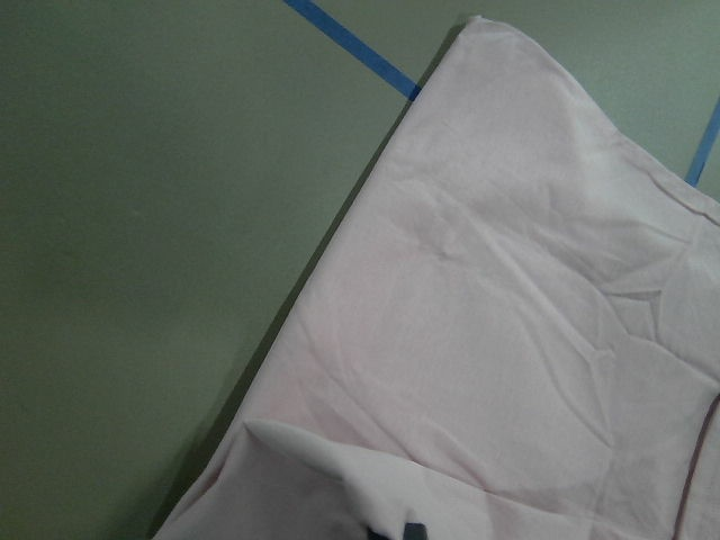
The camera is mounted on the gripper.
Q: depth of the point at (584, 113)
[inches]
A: 12.4 in
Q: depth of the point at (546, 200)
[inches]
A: 11.9 in
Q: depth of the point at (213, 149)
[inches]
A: 9.8 in
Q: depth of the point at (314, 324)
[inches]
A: 10.1 in
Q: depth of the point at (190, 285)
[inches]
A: 9.5 in
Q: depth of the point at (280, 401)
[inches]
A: 9.7 in
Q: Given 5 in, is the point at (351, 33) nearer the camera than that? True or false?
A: false
